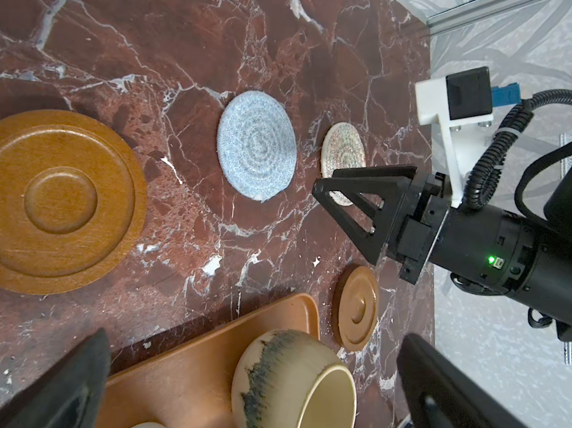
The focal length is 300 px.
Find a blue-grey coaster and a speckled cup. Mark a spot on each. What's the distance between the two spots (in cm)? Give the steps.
Blue-grey coaster: pixel (255, 128), depth ≈ 30.8 cm
Speckled cup: pixel (294, 386), depth ≈ 23.1 cm
Difference across the image ≈ 20.0 cm
Depth difference = 30.8 - 23.1 = 7.7 cm
Distance = √(difference across the image² + depth difference²) = √(20.0² + 7.7²) = 21.4 cm
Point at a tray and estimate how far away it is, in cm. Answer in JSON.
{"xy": [175, 389], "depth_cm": 25.1}
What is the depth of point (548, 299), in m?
0.197
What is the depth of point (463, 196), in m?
0.219
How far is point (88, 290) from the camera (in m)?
0.212
